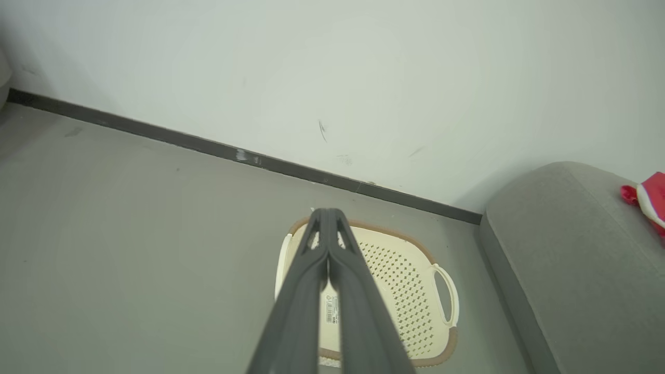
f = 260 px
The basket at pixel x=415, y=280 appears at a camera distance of 50.0 centimeters.
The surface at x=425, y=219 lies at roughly 79.2 centimeters from the camera.
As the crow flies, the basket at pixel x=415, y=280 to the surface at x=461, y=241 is 35.3 centimeters.
